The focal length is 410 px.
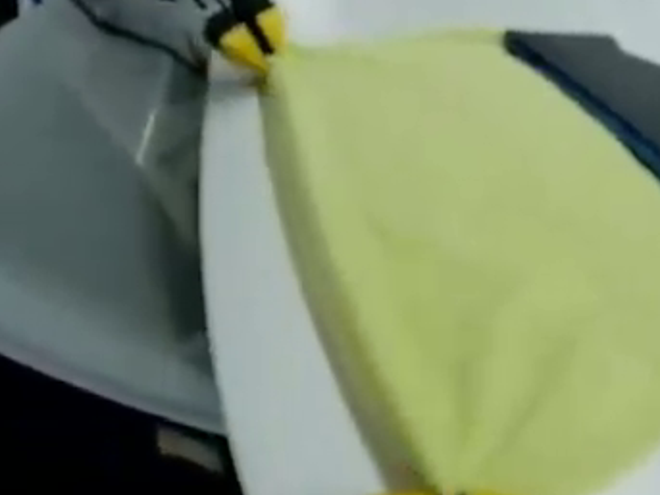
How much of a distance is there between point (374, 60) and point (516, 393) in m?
0.28

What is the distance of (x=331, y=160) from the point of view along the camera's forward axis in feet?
0.72

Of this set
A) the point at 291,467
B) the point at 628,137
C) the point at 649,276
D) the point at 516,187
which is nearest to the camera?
the point at 291,467

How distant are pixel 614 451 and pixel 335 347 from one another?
0.11 m

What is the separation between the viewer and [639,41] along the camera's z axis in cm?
36.8

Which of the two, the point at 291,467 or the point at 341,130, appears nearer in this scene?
the point at 291,467

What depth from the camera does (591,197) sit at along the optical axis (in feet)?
0.59

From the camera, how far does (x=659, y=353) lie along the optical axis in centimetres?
11.7

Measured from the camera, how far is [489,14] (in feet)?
1.31

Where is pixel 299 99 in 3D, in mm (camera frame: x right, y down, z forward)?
(-26, -103, 271)

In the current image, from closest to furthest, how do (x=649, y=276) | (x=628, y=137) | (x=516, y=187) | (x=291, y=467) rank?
(x=291, y=467) < (x=649, y=276) < (x=516, y=187) < (x=628, y=137)

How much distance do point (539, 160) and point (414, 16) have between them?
0.939 ft

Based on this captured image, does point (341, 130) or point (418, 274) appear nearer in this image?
point (418, 274)

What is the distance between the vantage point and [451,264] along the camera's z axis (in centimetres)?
16.2

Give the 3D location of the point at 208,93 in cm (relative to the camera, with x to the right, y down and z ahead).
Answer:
(-10.8, -12.9, 31.4)

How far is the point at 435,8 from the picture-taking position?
41.6cm

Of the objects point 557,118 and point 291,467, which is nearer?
point 291,467

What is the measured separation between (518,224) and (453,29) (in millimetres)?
280

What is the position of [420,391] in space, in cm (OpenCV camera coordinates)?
(2.8, 4.6, 12.1)

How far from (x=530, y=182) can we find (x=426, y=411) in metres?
0.14

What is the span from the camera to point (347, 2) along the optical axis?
17.90 inches

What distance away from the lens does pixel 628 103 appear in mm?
238

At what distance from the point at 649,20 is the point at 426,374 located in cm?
75.1
